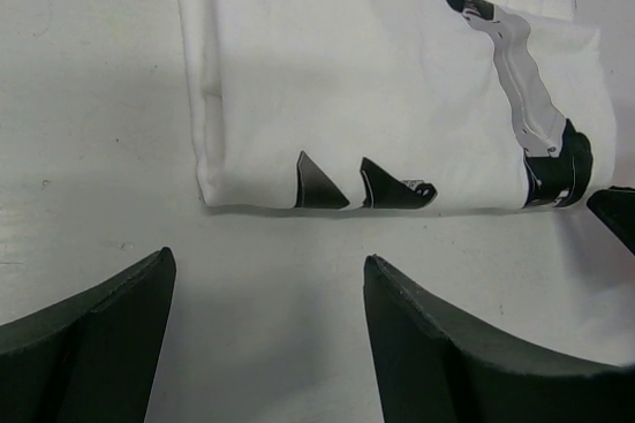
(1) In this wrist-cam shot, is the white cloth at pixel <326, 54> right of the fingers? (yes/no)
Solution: Yes
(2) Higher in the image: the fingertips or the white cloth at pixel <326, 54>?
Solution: The white cloth at pixel <326, 54>
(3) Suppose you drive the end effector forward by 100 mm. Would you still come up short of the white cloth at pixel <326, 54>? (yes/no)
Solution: No
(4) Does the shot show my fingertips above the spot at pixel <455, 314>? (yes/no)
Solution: Yes
